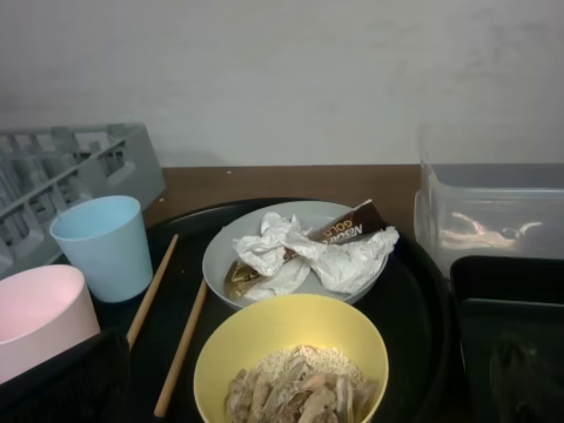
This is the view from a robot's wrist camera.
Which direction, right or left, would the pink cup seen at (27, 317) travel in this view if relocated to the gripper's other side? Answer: right
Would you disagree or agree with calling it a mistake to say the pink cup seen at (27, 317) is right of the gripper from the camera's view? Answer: agree
